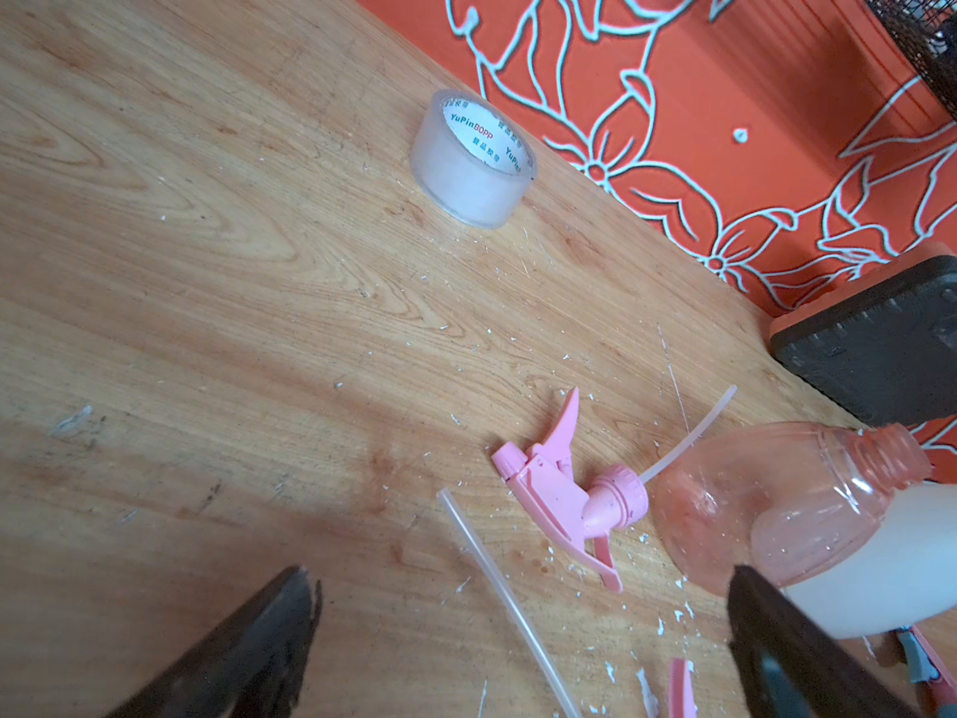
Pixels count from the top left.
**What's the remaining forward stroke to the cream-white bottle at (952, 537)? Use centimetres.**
9.5 cm.

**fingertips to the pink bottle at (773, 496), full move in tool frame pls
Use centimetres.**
Right: 13.1 cm; down: 7.1 cm; forward: 9.7 cm.

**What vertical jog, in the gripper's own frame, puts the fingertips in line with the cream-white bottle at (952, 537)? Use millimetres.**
Down: 97 mm.

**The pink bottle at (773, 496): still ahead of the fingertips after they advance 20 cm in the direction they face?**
No.

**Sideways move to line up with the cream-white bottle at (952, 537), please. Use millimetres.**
Right: 235 mm.

